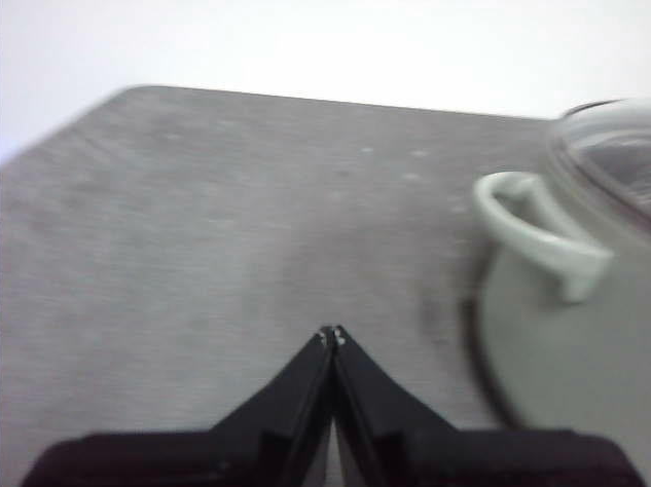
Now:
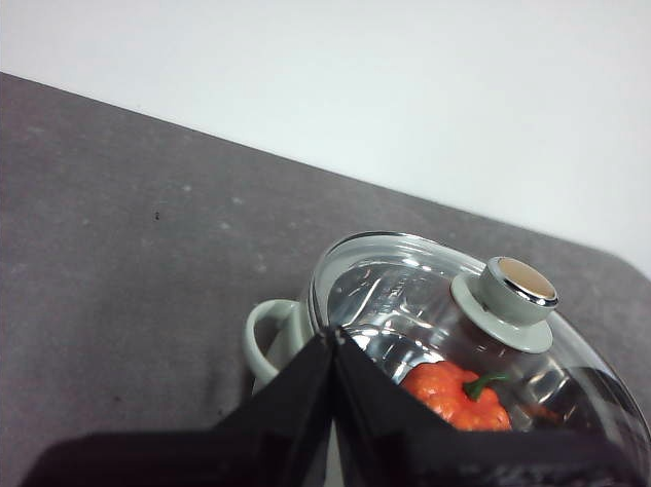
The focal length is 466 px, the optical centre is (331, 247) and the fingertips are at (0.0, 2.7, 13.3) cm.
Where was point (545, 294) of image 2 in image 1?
out of view
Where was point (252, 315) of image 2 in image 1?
[483, 186]
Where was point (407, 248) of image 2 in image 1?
out of view
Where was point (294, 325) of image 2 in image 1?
[540, 196]
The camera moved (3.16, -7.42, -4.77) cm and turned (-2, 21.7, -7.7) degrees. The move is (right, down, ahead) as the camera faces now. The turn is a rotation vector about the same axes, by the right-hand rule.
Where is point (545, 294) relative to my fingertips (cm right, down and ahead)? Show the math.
Same point in image 1: out of view, so can't triangulate
Depth ~ 27.9 cm
Right of the camera = (x - centre x) * depth / focal length = (545 - 331) * 27.9 / 466 = 12.8 cm
Down from the camera = (y - centre y) * depth / focal length = (294 - 247) * 27.9 / 466 = 2.8 cm
From the fingertips = (right, down, depth) - fingertips = (12.8, 2.8, 27.9) - (0.0, 2.7, 13.3) = (12.8, 0.1, 14.6) cm
Would closing now pinch that exact spot? no
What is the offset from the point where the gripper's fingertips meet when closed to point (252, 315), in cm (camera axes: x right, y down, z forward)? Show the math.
Same point in image 1: (483, 186)
Lens distortion: small
Without the rotation = (483, 186) rotated by (2, -21.7, 7.7) degrees = (310, 181)
Parallax in y = 181 - 315 = -134 px
Pixels from centre = 181 - 247 = -66 px
Depth = (focal length * move down - pixels from centre * move ahead) / parallax = (466 * (-7.42) - (-66) * (-4.77)) / (-134) = (-3457.72 - 314.82) / (-134) = -3772.54 / (-134) = 28.2 cm
Right of the camera = (x - centre x) * depth / focal length = (252 - 331) * 28.2 / 466 = -4.8 cm
Down from the camera = (y - centre y) * depth / focal length = (315 - 247) * 28.2 / 466 = 4.1 cm
From the fingertips = (right, down, depth) - fingertips = (-4.8, 4.1, 28.2) - (0.0, 2.7, 13.3) = (-4.8, 1.4, 14.9) cm
Would closing now pinch that exact spot? no
